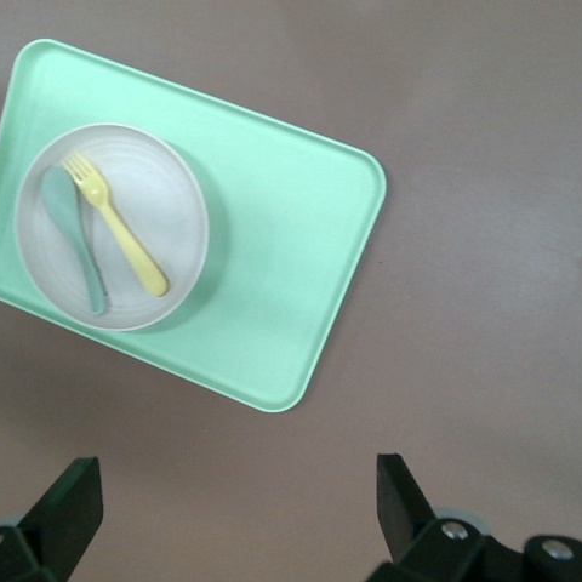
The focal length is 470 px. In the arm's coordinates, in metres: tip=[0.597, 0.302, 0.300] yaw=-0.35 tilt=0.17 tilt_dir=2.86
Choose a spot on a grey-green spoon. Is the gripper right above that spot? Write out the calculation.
Grey-green spoon: at (58, 190)
Spot straight below the gripper: (310, 314)
Error right in the image ≈ -0.238 m
Error up in the image ≈ 0.123 m
Image right, in the arm's axes = (cos(yaw), sin(yaw)) = (cos(-0.35), sin(-0.35)) = (0.939, -0.343)
Image up, in the arm's axes = (-sin(yaw), cos(yaw)) = (0.343, 0.939)
Move = error right · image right + error up · image up = -0.238 · (0.939, -0.343) + 0.123 · (0.343, 0.939) = (-0.181, 0.197) m
Goal = tip + move = (0.597, 0.302) + (-0.181, 0.197) = (0.416, 0.499) m
Distance to move = √((-0.181)² + 0.197²) = 0.268 m
Lined up (within 0.02 m)? 0.268 ≥ 0.02, so no
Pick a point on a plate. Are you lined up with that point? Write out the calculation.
Plate: at (155, 190)
Spot straight below the gripper: (310, 314)
Error right in the image ≈ -0.150 m
Error up in the image ≈ 0.122 m
Image right, in the arm's axes = (cos(yaw), sin(yaw)) = (cos(-0.35), sin(-0.35)) = (0.939, -0.343)
Image up, in the arm's axes = (-sin(yaw), cos(yaw)) = (0.343, 0.939)
Move = error right · image right + error up · image up = -0.150 · (0.939, -0.343) + 0.122 · (0.343, 0.939) = (-0.099, 0.166) m
Goal = tip + move = (0.597, 0.302) + (-0.099, 0.166) = (0.498, 0.468) m
Distance to move = √((-0.099)² + 0.166²) = 0.193 m
Lined up (within 0.02 m)? 0.193 ≥ 0.02, so no
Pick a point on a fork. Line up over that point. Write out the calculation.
Fork: at (83, 172)
Spot straight below the gripper: (310, 314)
Error right in the image ≈ -0.221 m
Error up in the image ≈ 0.141 m
Image right, in the arm's axes = (cos(yaw), sin(yaw)) = (cos(-0.35), sin(-0.35)) = (0.939, -0.343)
Image up, in the arm's axes = (-sin(yaw), cos(yaw)) = (0.343, 0.939)
Move = error right · image right + error up · image up = -0.221 · (0.939, -0.343) + 0.141 · (0.343, 0.939) = (-0.159, 0.208) m
Goal = tip + move = (0.597, 0.302) + (-0.159, 0.208) = (0.438, 0.510) m
Distance to move = √((-0.159)² + 0.208²) = 0.262 m
Lined up to begin with (within 0.02 m)? 0.262 ≥ 0.02, so no
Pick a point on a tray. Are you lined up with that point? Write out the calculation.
Tray: at (294, 197)
Spot straight below the gripper: (310, 314)
Error right in the image ≈ -0.015 m
Error up in the image ≈ 0.113 m
Image right, in the arm's axes = (cos(yaw), sin(yaw)) = (cos(-0.35), sin(-0.35)) = (0.939, -0.343)
Image up, in the arm's axes = (-sin(yaw), cos(yaw)) = (0.343, 0.939)
Move = error right · image right + error up · image up = -0.015 · (0.939, -0.343) + 0.113 · (0.343, 0.939) = (0.025, 0.111) m
Goal = tip + move = (0.597, 0.302) + (0.025, 0.111) = (0.622, 0.413) m
Distance to move = √(0.025² + 0.111²) = 0.114 m
Lined up (within 0.02 m)? 0.114 ≥ 0.02, so no
